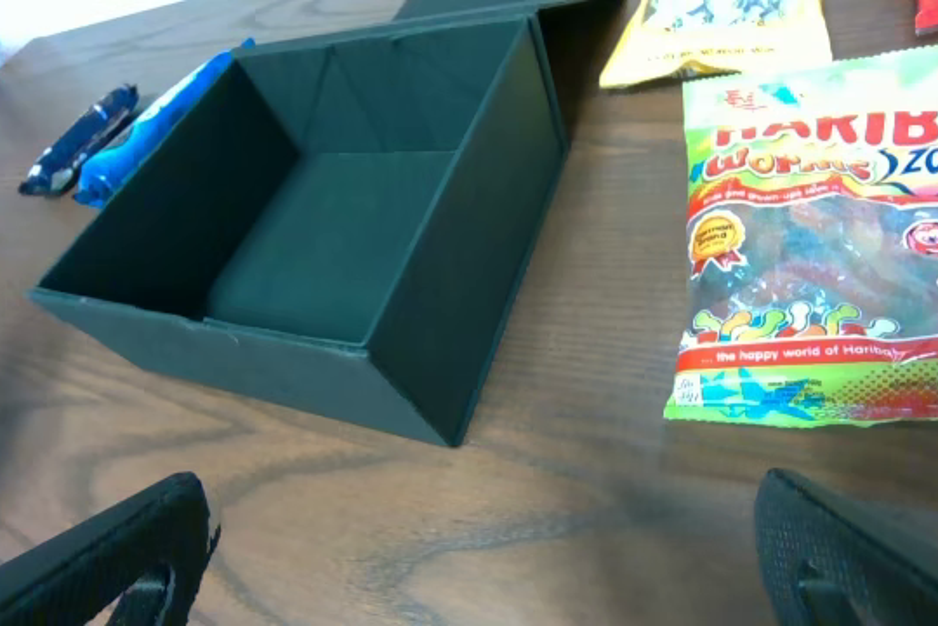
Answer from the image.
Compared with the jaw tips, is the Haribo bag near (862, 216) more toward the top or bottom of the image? top
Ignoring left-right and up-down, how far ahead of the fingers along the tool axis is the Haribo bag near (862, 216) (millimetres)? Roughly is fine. 139 mm
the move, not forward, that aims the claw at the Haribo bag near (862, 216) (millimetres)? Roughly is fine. right by 149 mm / up by 15 mm
